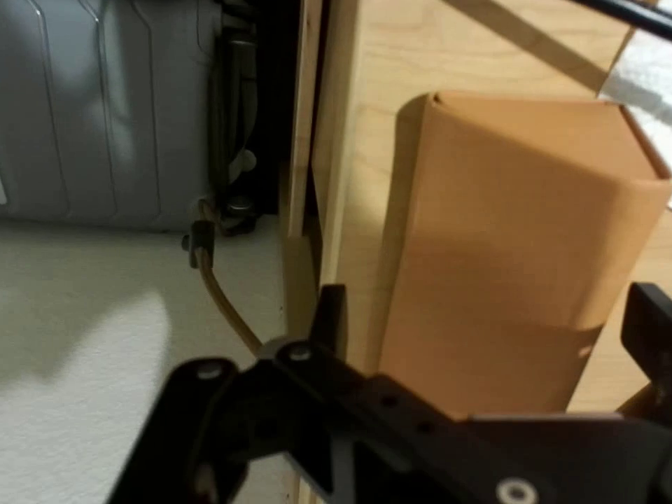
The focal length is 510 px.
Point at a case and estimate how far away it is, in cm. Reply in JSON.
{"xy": [512, 217], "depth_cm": 14.7}
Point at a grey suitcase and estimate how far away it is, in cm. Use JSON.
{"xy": [82, 113], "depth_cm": 66.3}
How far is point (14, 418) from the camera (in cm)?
56.4
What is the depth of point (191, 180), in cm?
74.6
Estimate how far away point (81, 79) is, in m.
0.642
